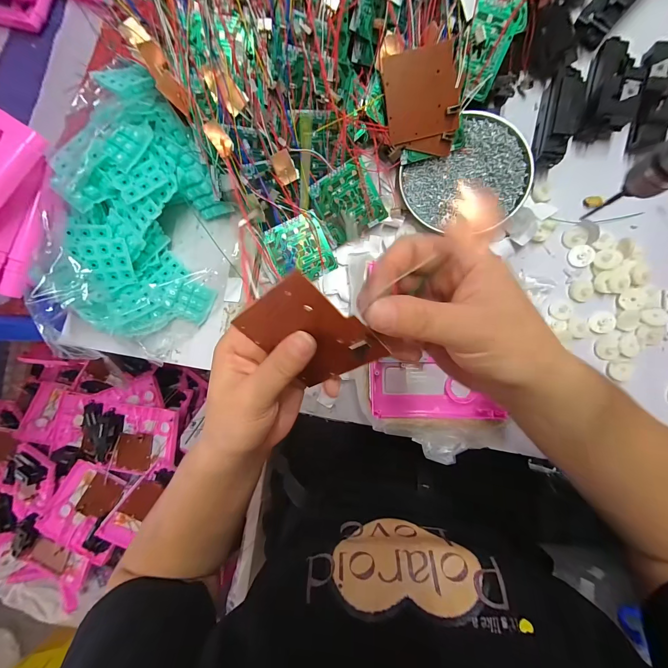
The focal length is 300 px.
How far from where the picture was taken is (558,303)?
329 millimetres

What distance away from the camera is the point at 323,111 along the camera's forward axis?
1.003 ft

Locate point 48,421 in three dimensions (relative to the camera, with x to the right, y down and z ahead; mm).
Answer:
(-667, 204, 698)

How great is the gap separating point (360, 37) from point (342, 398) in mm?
377

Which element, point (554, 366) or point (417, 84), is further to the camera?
point (417, 84)

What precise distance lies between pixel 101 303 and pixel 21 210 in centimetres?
13.4

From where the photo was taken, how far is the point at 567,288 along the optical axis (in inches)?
13.05

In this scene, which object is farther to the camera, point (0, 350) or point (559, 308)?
point (0, 350)

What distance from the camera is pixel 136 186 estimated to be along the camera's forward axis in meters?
0.32

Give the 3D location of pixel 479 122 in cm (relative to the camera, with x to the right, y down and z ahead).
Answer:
(16.1, -23.4, 33.1)

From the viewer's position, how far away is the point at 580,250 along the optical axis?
327 millimetres

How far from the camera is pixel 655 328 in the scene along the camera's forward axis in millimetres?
311

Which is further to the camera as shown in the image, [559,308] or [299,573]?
[559,308]

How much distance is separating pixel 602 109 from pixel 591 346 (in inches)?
9.46

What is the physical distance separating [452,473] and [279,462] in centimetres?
25.6

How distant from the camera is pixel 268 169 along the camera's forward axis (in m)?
0.32

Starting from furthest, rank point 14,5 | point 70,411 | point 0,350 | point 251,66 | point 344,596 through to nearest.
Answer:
point 0,350 > point 70,411 > point 14,5 > point 251,66 > point 344,596

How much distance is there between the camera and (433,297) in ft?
0.61

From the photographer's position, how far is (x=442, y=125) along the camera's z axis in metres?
0.32

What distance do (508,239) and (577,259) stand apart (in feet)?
0.24

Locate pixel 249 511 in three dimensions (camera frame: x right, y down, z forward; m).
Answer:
(-0.174, 0.367, 0.618)

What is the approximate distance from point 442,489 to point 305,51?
0.51m

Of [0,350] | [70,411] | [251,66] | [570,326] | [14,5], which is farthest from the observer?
[0,350]
